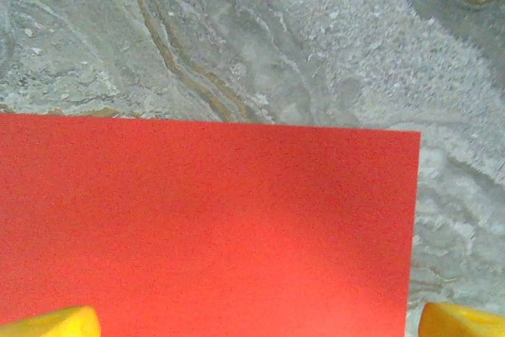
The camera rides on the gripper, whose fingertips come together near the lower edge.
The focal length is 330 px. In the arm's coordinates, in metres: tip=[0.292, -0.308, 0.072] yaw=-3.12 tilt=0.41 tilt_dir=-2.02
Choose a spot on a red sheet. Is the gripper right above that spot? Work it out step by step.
Red sheet: at (238, 254)
Spot straight below the gripper: (233, 268)
Offset right in the picture ≈ 0.003 m
Offset up in the picture ≈ 0.006 m
Picture right, in the arm's axes = (cos(yaw), sin(yaw)) = (cos(-3.12), sin(-3.12)) = (-1.000, -0.022)
Picture up, in the arm's axes = (-sin(yaw), cos(yaw)) = (0.022, -1.000)
Move = offset right × picture right + offset up × picture up = 0.003 × (-1.000, -0.022) + 0.006 × (0.022, -1.000) = (-0.003, -0.006) m
Goal = tip + move = (0.292, -0.308) + (-0.003, -0.006) = (0.289, -0.314) m
Length of the move = √((-0.003)² + (-0.006)²) = 0.007 m
Lined up (within 0.02 m)? 0.007 < 0.02, so yes
